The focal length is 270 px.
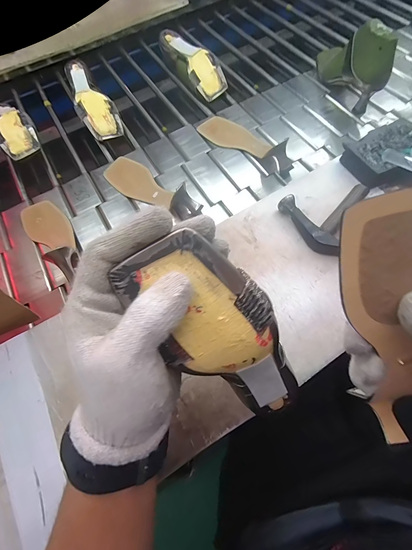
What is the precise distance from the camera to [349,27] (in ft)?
2.407

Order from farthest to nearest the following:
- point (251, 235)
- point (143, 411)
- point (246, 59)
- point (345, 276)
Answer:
point (246, 59)
point (251, 235)
point (345, 276)
point (143, 411)

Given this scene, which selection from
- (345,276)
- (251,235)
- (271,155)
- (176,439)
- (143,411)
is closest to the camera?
(143,411)

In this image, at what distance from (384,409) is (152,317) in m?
0.242

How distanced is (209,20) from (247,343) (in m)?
1.027

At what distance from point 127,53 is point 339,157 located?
2.257 feet

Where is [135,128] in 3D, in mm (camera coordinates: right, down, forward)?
(-235, -485, 885)

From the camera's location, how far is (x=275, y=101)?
0.626 metres

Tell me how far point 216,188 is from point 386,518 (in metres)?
0.546

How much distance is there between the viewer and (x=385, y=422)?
0.797 feet

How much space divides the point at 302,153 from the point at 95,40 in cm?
65.7

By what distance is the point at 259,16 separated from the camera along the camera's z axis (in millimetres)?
799

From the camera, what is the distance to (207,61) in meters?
0.626

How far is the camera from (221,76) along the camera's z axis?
63.2cm

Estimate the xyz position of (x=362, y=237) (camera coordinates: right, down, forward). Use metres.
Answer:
(0.096, -0.023, 0.162)

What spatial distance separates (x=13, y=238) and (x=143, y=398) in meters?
0.517

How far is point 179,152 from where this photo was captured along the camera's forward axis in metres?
0.576

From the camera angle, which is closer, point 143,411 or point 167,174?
point 143,411

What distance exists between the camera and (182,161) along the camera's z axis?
565mm

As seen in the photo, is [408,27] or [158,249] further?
[408,27]

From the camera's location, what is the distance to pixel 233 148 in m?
0.568

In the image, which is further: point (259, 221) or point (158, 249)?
point (259, 221)

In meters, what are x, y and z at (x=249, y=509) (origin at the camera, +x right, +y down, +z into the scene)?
(0.068, 0.366, 0.417)
